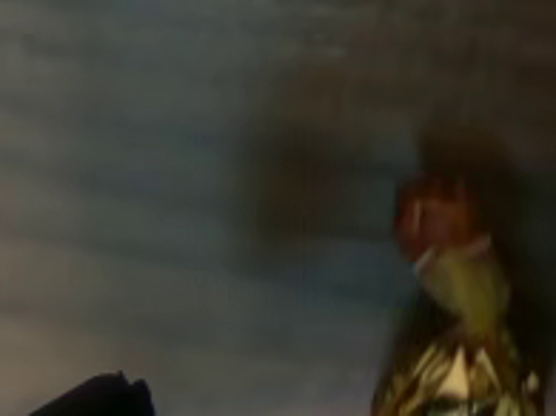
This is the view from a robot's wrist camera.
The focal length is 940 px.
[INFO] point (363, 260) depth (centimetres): 12
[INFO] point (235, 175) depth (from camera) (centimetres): 11
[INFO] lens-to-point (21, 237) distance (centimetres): 13
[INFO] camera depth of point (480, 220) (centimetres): 11
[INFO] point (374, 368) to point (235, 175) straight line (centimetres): 3
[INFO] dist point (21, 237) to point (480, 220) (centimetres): 6
